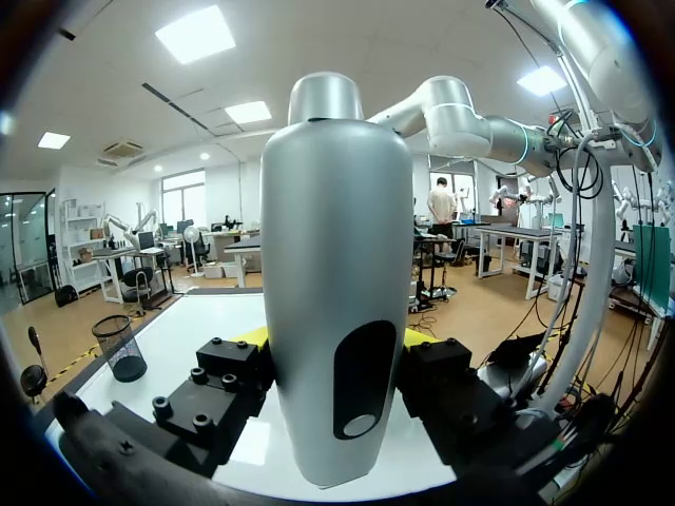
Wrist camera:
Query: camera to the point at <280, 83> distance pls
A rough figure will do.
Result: about 2.1 metres
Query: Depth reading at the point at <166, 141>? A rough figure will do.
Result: about 2.9 metres
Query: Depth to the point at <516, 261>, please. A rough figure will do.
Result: about 3.1 metres
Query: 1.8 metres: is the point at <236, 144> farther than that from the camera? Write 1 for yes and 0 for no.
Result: 1
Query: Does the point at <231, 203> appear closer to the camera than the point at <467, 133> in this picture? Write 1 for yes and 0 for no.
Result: 0
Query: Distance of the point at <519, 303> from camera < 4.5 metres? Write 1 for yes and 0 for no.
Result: 1
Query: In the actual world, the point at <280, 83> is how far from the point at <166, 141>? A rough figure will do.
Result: about 2.6 metres
